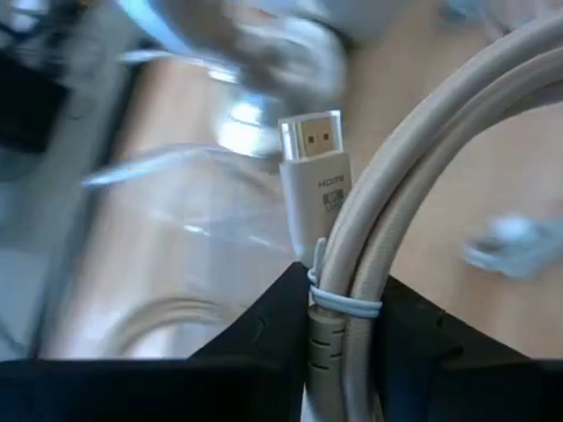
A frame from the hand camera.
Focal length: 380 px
Would you say the spot at pixel x=147, y=297 is behind the spot at pixel x=298, y=162, depth-wise, from the camera's view?
=> Yes
Depth-wise, the spot at pixel x=453, y=256 or the spot at pixel x=388, y=397: which comes first?
=> spot at pixel x=388, y=397
the depth at the spot at pixel x=363, y=62? Measure in cm.
=> 32.8
what depth is the spot at pixel x=217, y=253 at
Measure in cm.
=> 34.7
How far away from the viewer does the spot at pixel x=303, y=168 sit? Measure in cm.
=> 9.5
